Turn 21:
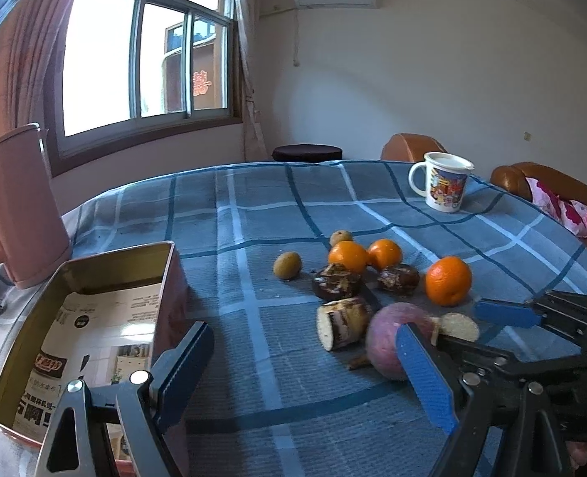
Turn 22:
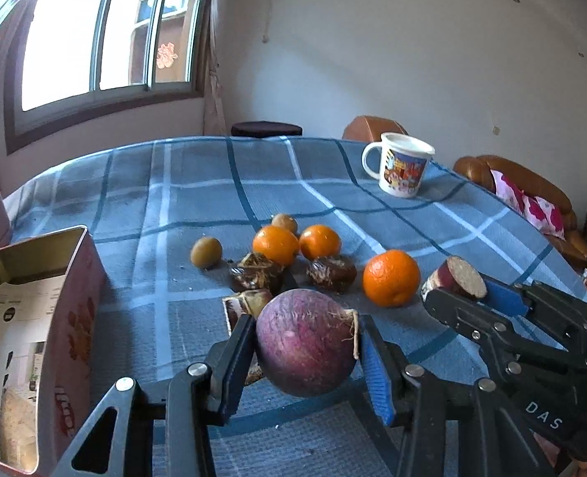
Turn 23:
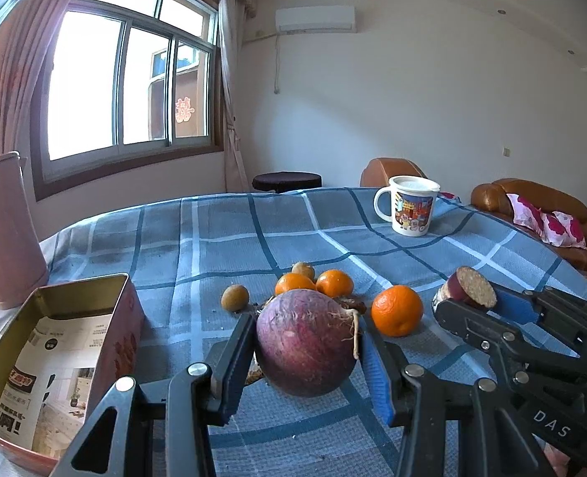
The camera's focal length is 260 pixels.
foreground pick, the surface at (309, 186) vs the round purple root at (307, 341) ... The round purple root at (307, 341)
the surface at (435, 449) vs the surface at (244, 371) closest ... The surface at (435, 449)
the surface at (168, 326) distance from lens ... 0.2 metres
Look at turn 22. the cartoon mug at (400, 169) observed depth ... 0.4 metres
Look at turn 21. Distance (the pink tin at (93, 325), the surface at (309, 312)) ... 0.2 metres
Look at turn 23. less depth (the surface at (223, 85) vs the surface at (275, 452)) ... The surface at (275, 452)
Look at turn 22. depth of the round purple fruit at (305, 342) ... 0.1 metres
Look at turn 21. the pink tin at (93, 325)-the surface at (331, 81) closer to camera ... The pink tin at (93, 325)
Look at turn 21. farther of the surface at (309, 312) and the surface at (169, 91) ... The surface at (169, 91)
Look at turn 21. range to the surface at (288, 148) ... 2.3 metres
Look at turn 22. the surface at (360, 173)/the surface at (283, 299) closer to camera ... The surface at (283, 299)
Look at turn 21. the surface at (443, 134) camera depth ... 2.1 metres
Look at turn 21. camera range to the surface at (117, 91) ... 1.0 metres
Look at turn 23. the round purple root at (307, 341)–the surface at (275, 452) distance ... 0.1 metres
